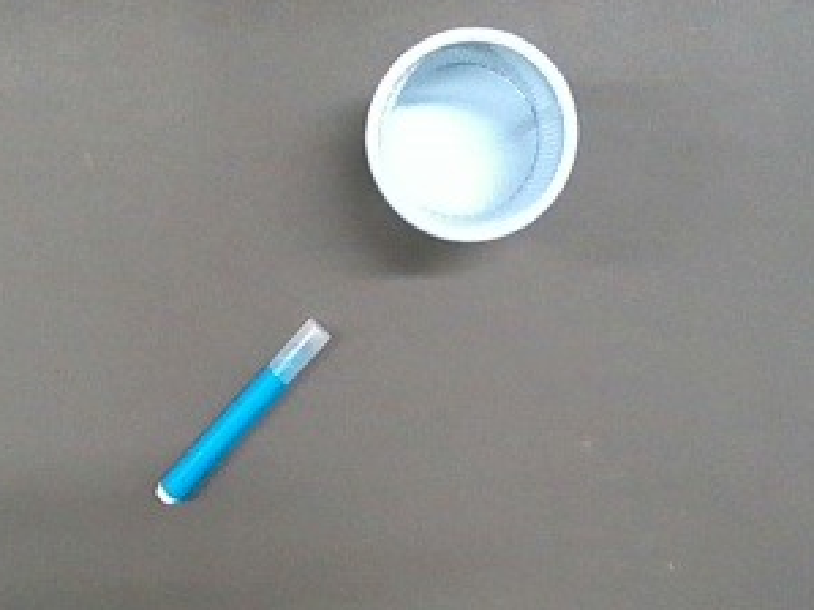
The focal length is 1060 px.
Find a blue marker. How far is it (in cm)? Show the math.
Position in the image: (219, 439)
Endpoints: (163, 501), (320, 327)
Size in the image = √((320 - 163)² + (501 - 327)²) = 234 px
Physical size ≈ 13.0 cm
Distance = focal length × physical size / size in the image = 1060 × 13.0 / 234 = 58.9 cm
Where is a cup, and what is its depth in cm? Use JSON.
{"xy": [472, 118], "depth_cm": 52.8}
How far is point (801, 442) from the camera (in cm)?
57.0
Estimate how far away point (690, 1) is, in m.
0.526
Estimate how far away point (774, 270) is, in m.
0.552
